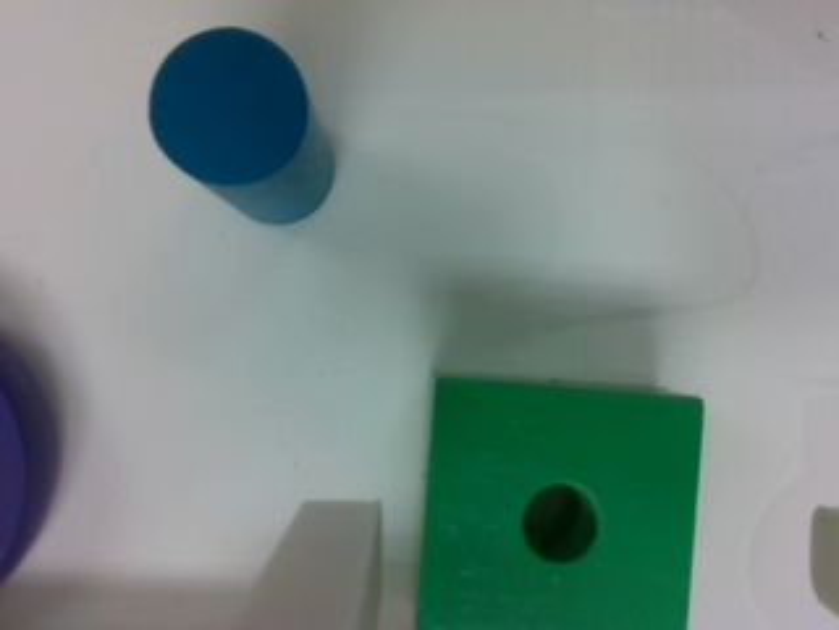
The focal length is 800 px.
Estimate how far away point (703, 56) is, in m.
0.21
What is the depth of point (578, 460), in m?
0.18
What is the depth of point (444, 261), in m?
0.21
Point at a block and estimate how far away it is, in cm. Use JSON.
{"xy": [559, 502], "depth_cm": 20.1}
